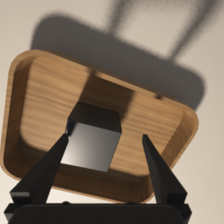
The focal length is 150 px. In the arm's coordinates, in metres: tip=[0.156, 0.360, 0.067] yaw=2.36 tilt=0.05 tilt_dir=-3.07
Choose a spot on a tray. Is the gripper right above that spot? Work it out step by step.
Tray: pixel (50, 106)
Spot straight below the gripper: (105, 135)
Error right in the picture ≈ -0.076 m
Error up in the picture ≈ 0.010 m
Picture right, in the arm's axes = (cos(yaw), sin(yaw)) = (cos(2.36), sin(2.36)) = (-0.710, 0.704)
Picture up, in the arm's axes = (-sin(yaw), cos(yaw)) = (-0.704, -0.710)
Move = error right × picture right + error up × picture up = -0.076 × (-0.710, 0.704) + 0.010 × (-0.704, -0.710) = (0.047, -0.061) m
Target = tip + move = (0.156, 0.360) + (0.047, -0.061) = (0.203, 0.299) m
Distance to move = √(0.047² + (-0.061)²) = 0.077 m
Lined up (within 0.02 m)? 0.077 ≥ 0.02, so no
